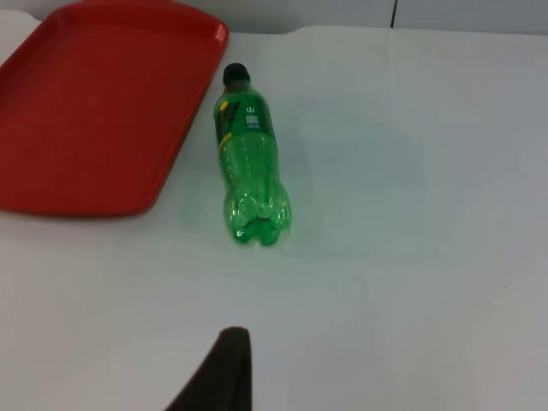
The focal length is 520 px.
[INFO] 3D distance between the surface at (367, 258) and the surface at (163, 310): 7 inches
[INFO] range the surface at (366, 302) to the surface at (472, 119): 11 inches
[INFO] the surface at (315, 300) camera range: 18 inches
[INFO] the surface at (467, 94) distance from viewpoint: 25 inches
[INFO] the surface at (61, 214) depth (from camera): 20 inches
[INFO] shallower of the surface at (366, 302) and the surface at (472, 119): the surface at (366, 302)
